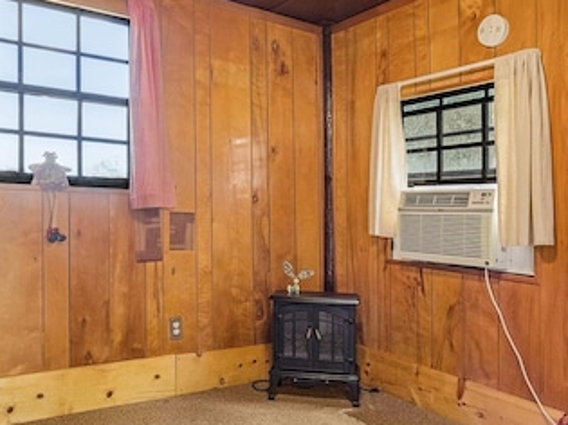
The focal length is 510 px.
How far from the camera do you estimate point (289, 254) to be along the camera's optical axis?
3.66 meters

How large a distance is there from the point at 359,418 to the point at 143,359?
51.4 inches

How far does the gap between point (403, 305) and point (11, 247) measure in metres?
2.29

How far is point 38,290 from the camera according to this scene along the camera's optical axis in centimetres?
273

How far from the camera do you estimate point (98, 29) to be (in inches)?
118

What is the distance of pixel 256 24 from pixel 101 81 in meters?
1.16

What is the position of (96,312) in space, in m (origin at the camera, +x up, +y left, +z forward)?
(-0.57, 1.07, 2.90)

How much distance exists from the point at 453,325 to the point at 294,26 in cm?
231

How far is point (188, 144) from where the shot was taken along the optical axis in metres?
3.24

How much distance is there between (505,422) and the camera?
103 inches

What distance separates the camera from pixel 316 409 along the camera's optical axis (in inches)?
117

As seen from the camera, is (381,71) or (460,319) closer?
(460,319)

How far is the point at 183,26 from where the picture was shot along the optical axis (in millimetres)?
3225

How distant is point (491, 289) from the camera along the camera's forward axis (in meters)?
2.75

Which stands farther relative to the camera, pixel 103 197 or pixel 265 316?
pixel 265 316

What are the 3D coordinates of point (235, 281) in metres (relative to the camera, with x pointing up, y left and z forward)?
(-0.47, 0.33, 3.41)

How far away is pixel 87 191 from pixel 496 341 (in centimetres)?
237

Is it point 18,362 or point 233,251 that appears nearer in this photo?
point 18,362

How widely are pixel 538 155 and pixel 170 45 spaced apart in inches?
85.5

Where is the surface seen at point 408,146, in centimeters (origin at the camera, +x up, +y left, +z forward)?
(41, -77, 325)

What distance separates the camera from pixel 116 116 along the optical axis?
304 cm
